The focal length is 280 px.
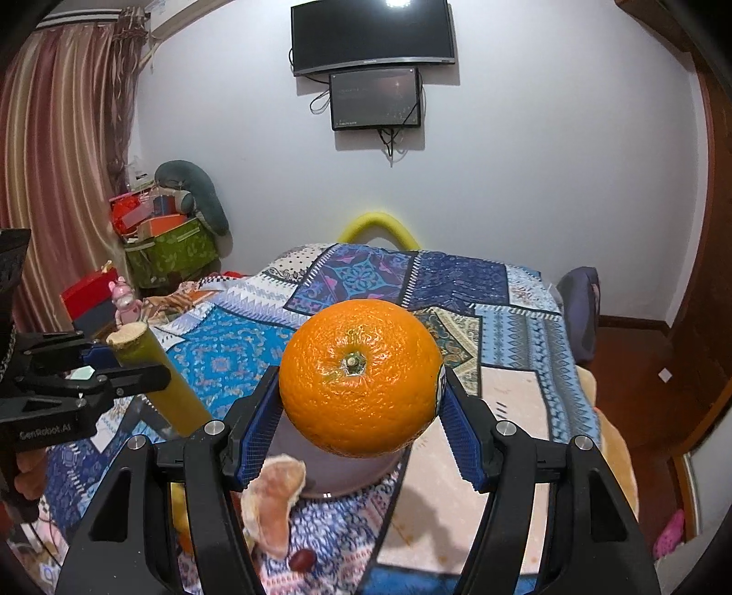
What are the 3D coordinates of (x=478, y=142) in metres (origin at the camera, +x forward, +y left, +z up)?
(1.013, -0.528, 0.707)

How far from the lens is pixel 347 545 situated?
0.18 metres

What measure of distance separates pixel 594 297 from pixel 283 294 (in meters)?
1.34

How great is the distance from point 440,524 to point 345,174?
1.34 meters

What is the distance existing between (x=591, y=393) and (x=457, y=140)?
1.12 metres

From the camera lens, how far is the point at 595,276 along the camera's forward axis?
979 millimetres

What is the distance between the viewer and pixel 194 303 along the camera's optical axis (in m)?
0.86

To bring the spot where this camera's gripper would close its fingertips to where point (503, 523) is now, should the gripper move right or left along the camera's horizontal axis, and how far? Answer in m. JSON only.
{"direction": "right", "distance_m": 0.030}

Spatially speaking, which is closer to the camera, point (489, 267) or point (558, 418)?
point (558, 418)

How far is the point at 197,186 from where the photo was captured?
50.63 inches

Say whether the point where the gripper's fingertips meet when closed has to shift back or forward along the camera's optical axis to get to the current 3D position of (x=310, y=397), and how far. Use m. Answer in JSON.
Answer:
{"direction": "back", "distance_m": 0.041}

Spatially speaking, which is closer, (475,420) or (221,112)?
(475,420)

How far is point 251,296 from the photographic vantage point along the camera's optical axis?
0.54 m

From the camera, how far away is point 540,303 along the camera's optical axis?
0.46 meters

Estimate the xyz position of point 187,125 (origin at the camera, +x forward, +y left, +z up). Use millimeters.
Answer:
(1239, 1041, 1087)

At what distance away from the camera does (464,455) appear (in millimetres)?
74

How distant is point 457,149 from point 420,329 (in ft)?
4.10

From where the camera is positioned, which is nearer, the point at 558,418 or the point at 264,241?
the point at 558,418

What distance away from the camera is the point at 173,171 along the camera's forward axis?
4.090 ft

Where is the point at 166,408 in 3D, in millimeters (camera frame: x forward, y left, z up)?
(153, 133, -73)

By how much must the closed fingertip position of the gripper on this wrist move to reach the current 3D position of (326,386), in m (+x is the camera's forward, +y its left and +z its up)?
(-0.041, 0.011, 0.010)

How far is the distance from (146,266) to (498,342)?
5.445 feet

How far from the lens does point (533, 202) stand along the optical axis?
107.5 centimetres

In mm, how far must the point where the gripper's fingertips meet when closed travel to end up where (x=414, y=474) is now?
189

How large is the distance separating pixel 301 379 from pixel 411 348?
0.04m

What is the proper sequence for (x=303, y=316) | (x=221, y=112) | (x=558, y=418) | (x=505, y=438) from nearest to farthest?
(x=505, y=438), (x=558, y=418), (x=303, y=316), (x=221, y=112)

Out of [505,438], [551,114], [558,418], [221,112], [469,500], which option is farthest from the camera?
[221,112]
